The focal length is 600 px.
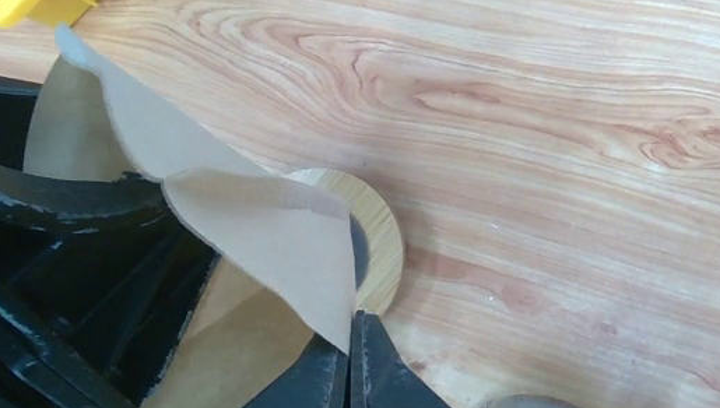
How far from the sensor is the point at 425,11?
0.36 meters

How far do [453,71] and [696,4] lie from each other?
0.13m

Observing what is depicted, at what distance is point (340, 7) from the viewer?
14.67 inches

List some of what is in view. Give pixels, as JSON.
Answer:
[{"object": "wooden ring", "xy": [385, 249]}]

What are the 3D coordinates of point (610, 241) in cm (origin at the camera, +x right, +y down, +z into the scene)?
(13.4, 2.0, 32.3)

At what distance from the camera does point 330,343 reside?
11.5 cm

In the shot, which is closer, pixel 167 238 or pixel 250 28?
pixel 167 238

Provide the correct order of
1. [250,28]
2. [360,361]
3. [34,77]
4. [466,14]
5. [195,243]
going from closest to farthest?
[360,361]
[195,243]
[466,14]
[250,28]
[34,77]

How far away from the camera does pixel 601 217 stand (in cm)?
32.5

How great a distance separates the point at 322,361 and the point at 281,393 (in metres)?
0.02

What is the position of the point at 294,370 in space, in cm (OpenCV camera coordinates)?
(-1.1, 2.9, 10.0)

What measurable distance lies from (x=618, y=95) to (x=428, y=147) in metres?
0.10

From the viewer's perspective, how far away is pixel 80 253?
126mm

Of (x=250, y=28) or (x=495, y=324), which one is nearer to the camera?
(x=495, y=324)

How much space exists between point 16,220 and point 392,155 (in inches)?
10.84

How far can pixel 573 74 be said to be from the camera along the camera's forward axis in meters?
0.33

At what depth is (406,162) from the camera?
0.35m

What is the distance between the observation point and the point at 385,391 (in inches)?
3.54
